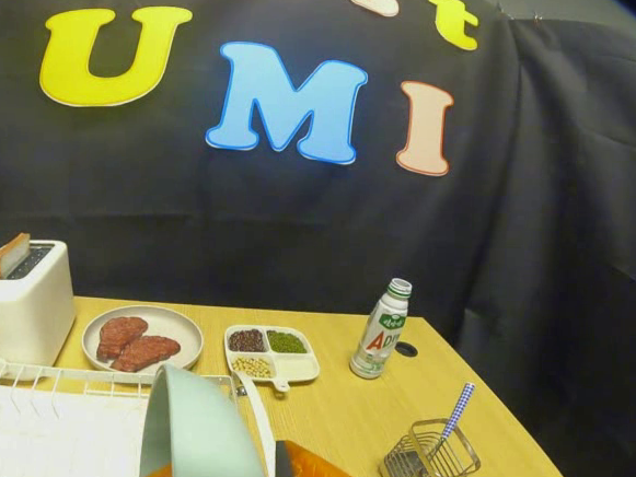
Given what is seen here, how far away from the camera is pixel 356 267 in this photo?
3.128 feet

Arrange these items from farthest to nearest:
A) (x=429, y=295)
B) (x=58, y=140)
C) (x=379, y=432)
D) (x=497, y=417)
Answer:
(x=429, y=295)
(x=58, y=140)
(x=497, y=417)
(x=379, y=432)

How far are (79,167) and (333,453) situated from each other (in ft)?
2.526

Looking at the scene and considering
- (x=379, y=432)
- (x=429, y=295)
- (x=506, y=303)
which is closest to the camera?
(x=379, y=432)

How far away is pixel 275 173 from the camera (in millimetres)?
813

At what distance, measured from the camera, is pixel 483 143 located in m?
1.027

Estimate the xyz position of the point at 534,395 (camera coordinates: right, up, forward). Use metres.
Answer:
(0.638, -0.446, 0.782)

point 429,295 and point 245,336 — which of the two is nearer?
point 245,336

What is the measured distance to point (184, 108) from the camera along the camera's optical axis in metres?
0.700

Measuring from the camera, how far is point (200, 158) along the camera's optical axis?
738 mm

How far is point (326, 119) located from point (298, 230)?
1.050 ft

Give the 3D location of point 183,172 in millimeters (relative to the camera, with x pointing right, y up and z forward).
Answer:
(-281, 174, 729)

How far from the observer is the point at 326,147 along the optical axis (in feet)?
2.780

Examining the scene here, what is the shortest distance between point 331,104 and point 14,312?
0.803 metres

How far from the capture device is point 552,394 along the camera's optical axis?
73.6 centimetres

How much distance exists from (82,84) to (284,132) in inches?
18.59

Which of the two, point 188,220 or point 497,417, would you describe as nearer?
point 497,417

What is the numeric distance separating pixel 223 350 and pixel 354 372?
0.233m

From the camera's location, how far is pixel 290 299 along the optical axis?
0.896 m

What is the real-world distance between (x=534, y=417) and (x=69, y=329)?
114.8 cm

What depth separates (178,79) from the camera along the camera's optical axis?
26.70 inches

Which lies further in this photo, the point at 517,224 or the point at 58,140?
the point at 517,224

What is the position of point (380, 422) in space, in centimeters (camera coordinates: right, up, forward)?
(10.5, -30.3, 46.0)
